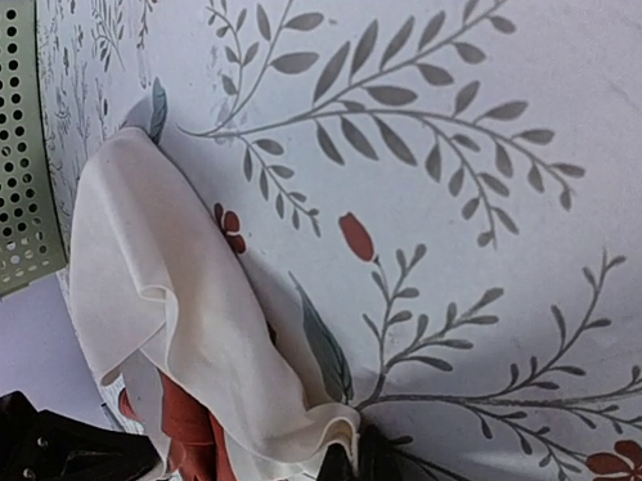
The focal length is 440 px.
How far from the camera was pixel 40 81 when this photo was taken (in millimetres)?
315

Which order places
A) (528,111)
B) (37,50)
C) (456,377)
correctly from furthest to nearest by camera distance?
(37,50) > (456,377) > (528,111)

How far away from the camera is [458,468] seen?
7.7 cm

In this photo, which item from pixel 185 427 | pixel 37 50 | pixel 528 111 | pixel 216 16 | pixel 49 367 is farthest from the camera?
pixel 49 367

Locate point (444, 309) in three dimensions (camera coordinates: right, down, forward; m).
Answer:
(0.020, 0.011, 0.069)

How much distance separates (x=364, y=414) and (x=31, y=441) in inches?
7.02

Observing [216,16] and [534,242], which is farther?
[216,16]

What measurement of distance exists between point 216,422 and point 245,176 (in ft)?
0.246

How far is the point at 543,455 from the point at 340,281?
0.050m

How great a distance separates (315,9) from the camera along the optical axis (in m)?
0.070

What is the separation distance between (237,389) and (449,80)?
0.277 ft

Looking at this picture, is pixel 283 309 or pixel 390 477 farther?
pixel 283 309

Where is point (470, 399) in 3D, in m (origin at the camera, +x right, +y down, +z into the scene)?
(0.026, 0.028, 0.070)

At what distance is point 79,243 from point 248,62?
8.9 cm

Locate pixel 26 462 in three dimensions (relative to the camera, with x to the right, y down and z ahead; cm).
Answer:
(-14.1, 10.4, 15.8)

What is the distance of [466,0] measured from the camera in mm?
50

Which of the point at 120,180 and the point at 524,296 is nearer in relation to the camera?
the point at 524,296

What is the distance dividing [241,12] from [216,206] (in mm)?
51

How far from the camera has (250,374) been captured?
0.332 ft

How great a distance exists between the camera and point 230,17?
8.9cm

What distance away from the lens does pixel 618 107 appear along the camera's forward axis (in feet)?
0.133

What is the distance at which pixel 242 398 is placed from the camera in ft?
0.335

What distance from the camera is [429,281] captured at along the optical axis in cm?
7.0
